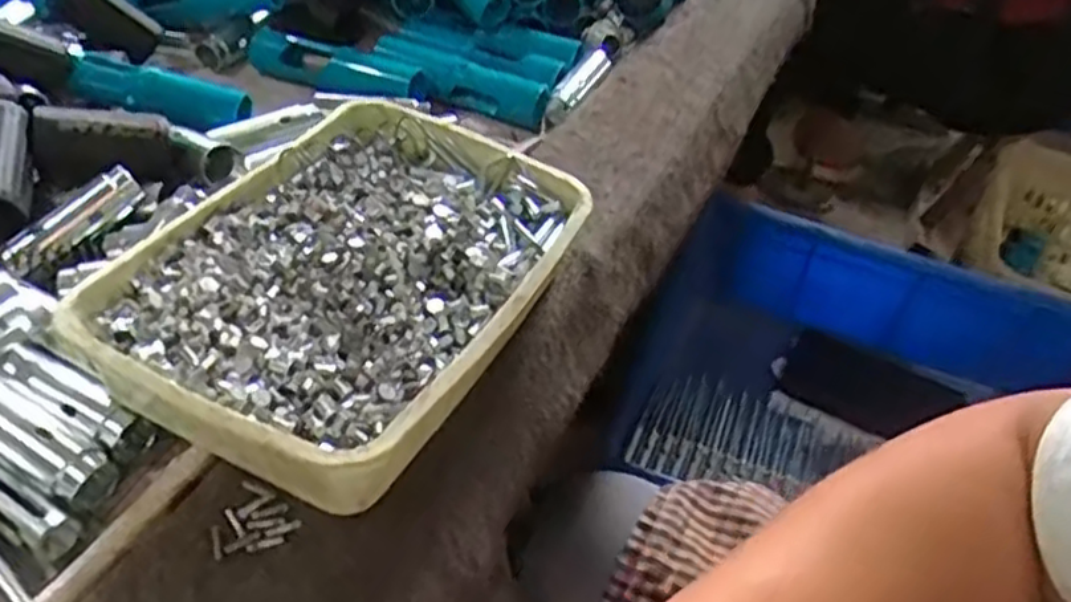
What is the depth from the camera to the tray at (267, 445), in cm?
37.5
